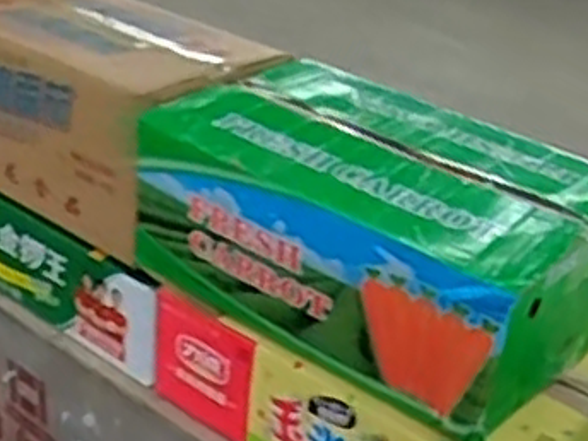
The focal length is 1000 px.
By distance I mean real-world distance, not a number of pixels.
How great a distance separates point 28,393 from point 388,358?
21.45 inches

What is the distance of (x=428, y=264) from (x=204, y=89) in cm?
33.7

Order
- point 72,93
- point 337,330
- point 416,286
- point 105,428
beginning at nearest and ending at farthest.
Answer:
point 416,286 < point 337,330 < point 72,93 < point 105,428

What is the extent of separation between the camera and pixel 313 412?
0.909 metres

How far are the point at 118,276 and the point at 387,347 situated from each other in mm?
337

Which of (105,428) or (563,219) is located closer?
(563,219)

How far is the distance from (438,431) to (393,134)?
0.941 feet

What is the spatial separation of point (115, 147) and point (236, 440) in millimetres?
314

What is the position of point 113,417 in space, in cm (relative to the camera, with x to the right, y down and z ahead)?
(-19.8, 21.7, 109.4)

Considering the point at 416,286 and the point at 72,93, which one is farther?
the point at 72,93

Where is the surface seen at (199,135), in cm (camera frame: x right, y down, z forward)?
(-8.6, -7.6, 89.9)

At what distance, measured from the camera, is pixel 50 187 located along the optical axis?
107.2cm

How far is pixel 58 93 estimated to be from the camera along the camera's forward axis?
3.328 ft

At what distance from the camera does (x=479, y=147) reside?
941 mm

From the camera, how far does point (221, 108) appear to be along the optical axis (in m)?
0.948

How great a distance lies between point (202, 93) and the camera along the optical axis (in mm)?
979

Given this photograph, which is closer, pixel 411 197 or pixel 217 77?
pixel 411 197

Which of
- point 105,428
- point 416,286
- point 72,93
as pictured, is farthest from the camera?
point 105,428

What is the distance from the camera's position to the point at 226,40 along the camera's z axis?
1.105 meters

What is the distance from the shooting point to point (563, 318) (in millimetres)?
860

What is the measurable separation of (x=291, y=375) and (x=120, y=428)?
275 millimetres

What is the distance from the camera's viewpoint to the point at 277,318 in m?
0.910

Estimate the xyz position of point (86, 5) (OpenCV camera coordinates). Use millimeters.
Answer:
(-245, -253, 1169)
